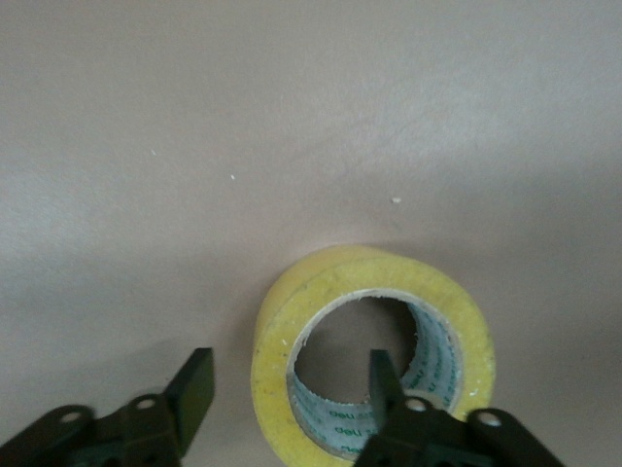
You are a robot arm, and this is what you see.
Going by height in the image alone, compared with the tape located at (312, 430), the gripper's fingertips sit higher.
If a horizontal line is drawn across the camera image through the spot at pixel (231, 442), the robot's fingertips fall above it.
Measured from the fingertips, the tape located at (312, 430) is 2.5 cm away.
